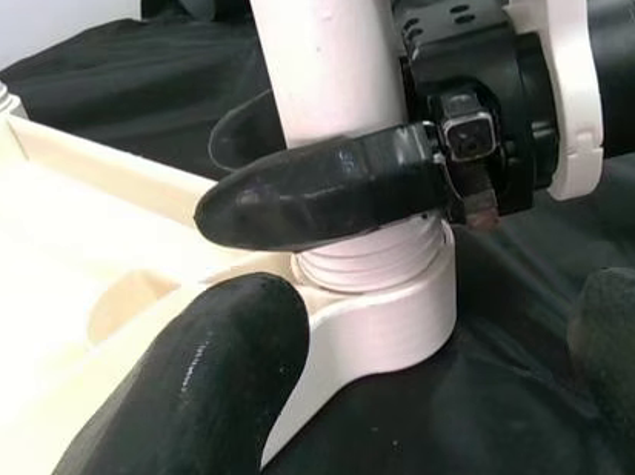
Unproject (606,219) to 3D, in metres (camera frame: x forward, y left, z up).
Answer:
(0.260, -0.125, 0.008)

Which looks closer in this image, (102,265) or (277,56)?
(277,56)

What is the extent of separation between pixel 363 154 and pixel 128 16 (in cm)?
56.2

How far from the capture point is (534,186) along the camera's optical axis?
0.171 meters

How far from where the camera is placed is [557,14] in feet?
0.488

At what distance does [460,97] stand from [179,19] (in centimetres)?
48.6

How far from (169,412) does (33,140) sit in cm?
31.5

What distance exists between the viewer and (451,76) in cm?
16.4

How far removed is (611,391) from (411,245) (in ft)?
0.350

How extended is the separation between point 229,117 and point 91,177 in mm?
107

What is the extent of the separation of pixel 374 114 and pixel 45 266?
15.5 cm

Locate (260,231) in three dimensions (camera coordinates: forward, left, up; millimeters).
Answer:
(171, 15, 1)

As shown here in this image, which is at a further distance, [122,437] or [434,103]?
[434,103]

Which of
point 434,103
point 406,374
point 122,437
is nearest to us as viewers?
point 122,437

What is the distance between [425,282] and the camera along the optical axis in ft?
0.638

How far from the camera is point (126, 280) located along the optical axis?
0.718 ft

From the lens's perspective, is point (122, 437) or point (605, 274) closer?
point (122, 437)

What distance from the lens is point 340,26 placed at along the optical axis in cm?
16.1

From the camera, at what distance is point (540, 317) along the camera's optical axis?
0.703 ft

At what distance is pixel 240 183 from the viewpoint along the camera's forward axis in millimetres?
171

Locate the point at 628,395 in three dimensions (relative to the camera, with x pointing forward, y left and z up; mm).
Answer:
(76, -40, -20)

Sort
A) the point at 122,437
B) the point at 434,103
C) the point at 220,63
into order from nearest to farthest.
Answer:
the point at 122,437, the point at 434,103, the point at 220,63

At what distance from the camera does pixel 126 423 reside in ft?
0.210
